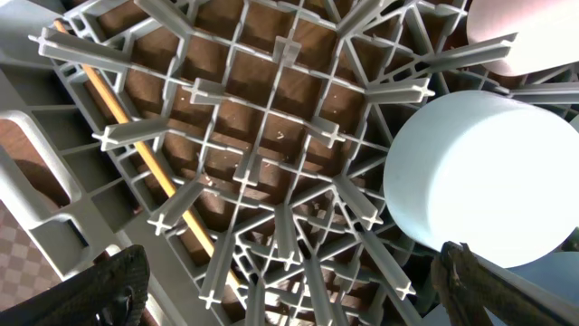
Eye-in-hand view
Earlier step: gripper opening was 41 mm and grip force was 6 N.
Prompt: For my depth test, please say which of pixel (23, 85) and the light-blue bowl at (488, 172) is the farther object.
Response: The more distant is pixel (23, 85).

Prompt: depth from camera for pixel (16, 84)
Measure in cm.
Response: It's roughly 18.4 centimetres from the lens.

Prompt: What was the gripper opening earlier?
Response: The gripper opening was 41 mm.

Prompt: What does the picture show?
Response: A close view of a grey dish rack with upright prongs, holding pale blue and pink dishes at the right and a long thin yellowish stick at the left, with dark gripper tips at the bottom edge.

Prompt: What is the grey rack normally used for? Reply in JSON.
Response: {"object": "grey rack", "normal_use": "holding dishes while they drain and dry"}

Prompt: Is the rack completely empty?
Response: No, there are some dishes and a long thin stick in it.

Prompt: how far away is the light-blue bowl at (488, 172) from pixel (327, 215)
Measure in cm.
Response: I get 11.9 centimetres.

